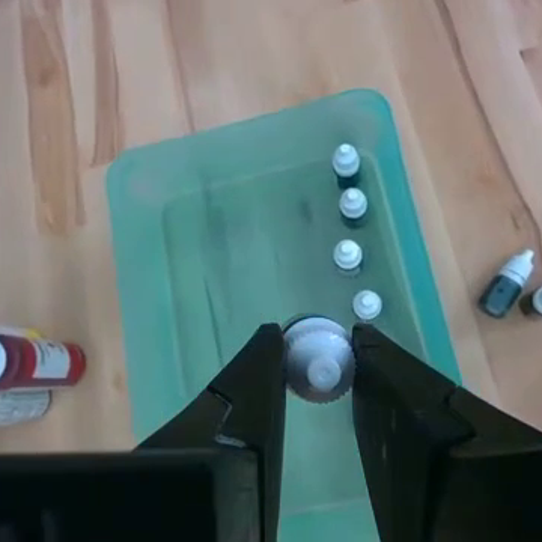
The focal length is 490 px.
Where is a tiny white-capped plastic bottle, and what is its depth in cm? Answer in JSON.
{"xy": [319, 359], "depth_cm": 9.4}
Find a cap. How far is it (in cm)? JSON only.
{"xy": [366, 301], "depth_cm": 29.5}
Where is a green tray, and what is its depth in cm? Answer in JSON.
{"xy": [229, 228], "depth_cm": 36.8}
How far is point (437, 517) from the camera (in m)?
0.063
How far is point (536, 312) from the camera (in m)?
0.314
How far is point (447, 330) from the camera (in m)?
0.324
